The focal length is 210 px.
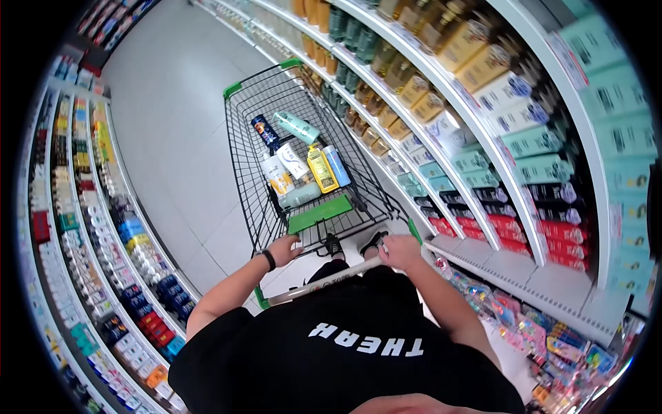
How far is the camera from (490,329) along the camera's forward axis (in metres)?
0.836

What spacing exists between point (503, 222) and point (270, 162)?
1.098 meters

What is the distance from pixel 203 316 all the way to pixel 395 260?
486 millimetres

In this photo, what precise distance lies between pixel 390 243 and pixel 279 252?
30.5cm

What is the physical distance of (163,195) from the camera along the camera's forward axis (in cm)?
146.5

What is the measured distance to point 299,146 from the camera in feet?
3.335

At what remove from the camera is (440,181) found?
97.2 cm

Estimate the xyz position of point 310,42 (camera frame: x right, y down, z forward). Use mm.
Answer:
(-155, -850, 803)

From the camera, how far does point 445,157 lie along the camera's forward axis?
0.753 m

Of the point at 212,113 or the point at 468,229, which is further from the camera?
the point at 212,113

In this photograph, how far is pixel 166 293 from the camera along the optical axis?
1.118 meters

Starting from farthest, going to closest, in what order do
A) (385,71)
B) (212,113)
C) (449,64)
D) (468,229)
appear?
(212,113)
(468,229)
(385,71)
(449,64)

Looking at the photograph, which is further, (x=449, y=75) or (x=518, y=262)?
(x=518, y=262)

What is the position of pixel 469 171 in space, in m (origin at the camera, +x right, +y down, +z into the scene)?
(0.478, -0.151, 0.672)

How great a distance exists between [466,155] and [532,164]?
29.5 centimetres

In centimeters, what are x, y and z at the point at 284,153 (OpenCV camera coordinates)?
(-27.3, -27.9, 97.2)

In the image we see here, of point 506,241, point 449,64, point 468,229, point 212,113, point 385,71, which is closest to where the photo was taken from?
point 449,64

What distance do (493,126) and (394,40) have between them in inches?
14.21

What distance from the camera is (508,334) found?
647 millimetres

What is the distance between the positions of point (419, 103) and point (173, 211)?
6.604ft

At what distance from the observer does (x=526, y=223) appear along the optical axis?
1.671 feet

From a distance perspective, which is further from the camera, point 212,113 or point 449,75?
point 212,113

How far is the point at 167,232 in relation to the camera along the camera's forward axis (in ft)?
4.835
